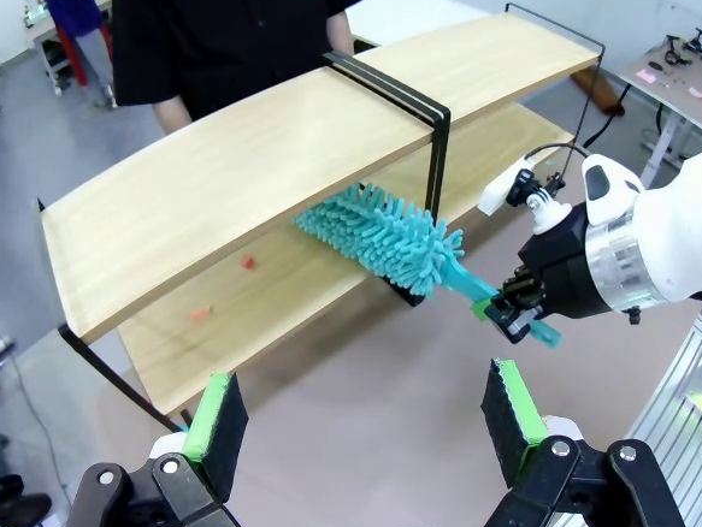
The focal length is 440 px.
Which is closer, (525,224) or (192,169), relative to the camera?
(192,169)

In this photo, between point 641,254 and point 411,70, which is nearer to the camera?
point 641,254

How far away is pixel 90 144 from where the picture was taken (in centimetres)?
231.7

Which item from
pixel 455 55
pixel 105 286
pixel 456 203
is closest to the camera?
pixel 105 286

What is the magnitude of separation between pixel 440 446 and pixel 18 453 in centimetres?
160.7

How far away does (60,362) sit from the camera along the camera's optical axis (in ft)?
4.760

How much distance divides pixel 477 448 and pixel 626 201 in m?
0.415

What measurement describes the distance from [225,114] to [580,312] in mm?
424

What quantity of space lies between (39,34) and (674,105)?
3741 millimetres

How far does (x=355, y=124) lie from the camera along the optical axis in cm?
44.5

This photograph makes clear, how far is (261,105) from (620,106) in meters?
2.691

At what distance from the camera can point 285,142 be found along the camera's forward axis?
0.432 m

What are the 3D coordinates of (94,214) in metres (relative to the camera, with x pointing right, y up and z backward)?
(-0.258, 0.049, -0.386)

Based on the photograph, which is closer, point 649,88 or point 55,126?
point 649,88

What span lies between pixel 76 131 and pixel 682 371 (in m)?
3.272

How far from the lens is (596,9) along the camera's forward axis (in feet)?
8.364

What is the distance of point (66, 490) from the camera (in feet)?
3.748

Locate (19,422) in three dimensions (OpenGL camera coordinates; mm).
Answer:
(-1308, -620, -1281)

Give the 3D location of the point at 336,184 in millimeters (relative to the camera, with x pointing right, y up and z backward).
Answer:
(-13, 72, -395)

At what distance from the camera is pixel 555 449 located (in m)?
0.089

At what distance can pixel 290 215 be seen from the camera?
15.06 inches

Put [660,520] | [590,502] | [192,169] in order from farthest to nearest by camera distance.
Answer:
[192,169] → [590,502] → [660,520]

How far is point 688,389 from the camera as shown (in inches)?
27.26
